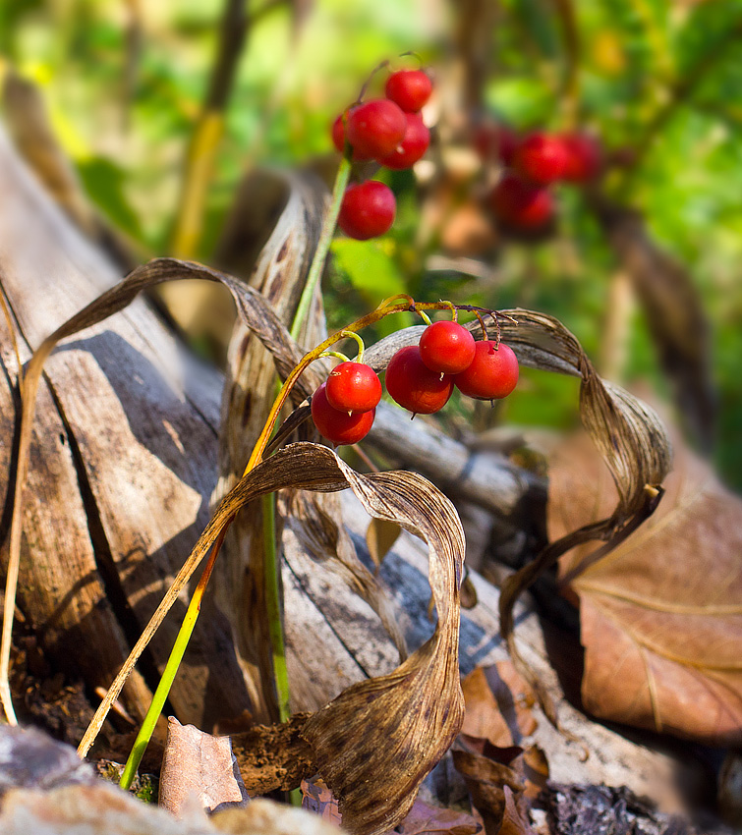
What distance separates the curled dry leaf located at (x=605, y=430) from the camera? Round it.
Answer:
16 centimetres.
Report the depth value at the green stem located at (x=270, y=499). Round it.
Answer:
16 centimetres.
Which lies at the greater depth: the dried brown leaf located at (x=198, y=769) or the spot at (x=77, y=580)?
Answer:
The spot at (x=77, y=580).
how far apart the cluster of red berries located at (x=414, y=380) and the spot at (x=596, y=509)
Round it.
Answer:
7 centimetres.
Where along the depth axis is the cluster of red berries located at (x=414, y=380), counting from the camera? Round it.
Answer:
14 centimetres.
